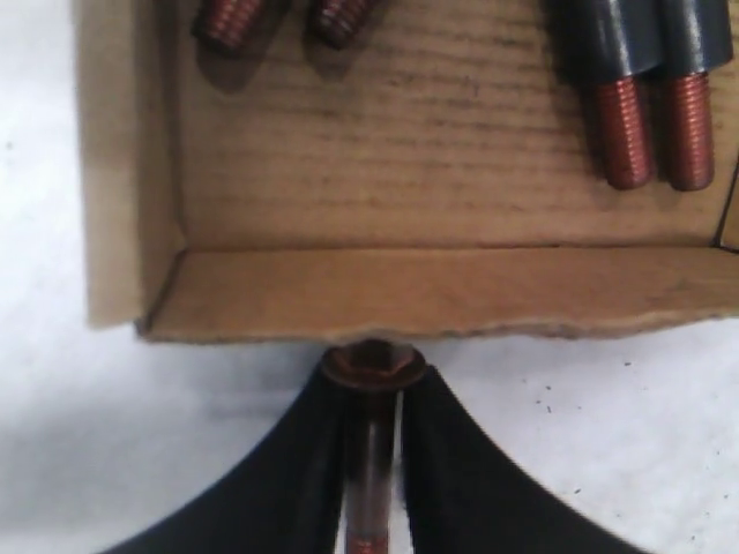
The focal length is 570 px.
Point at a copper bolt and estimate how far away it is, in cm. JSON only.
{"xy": [627, 152], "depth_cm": 12.0}
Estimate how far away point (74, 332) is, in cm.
10.2
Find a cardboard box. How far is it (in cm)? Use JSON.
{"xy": [401, 184], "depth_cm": 11.4}
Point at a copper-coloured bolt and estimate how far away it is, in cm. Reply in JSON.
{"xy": [224, 22], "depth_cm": 8.9}
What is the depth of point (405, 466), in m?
0.112
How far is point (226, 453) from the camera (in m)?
0.117
